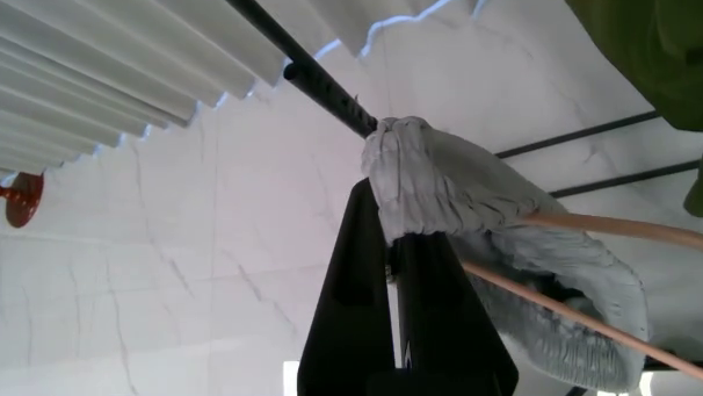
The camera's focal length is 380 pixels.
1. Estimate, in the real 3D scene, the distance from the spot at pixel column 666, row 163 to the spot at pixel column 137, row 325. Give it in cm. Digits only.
195
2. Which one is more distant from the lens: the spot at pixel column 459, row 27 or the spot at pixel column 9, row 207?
spot at pixel column 9, row 207
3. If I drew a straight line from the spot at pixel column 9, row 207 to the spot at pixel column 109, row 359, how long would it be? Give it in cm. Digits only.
157
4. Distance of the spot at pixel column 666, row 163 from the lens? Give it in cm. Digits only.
90
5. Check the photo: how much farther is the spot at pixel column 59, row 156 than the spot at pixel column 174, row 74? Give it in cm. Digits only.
68
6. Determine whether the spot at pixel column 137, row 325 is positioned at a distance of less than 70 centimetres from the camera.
No
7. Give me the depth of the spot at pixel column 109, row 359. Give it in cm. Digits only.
163
